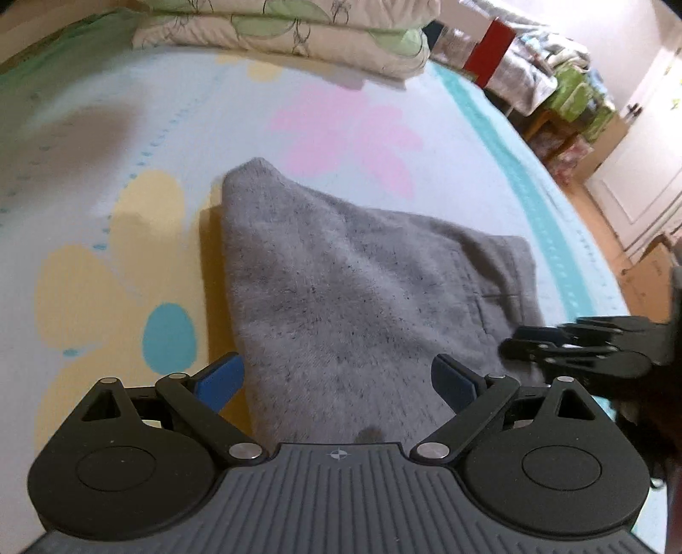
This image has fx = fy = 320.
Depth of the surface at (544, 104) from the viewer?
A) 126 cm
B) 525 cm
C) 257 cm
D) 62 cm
A)

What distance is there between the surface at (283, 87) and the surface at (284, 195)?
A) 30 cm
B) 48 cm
A)

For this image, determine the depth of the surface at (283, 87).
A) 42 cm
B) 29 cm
A)

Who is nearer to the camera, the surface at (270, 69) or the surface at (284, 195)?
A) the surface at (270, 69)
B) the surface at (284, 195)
B)

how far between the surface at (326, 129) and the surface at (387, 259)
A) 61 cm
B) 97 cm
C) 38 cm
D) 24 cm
D)

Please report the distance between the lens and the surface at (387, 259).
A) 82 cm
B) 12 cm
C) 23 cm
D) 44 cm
C)

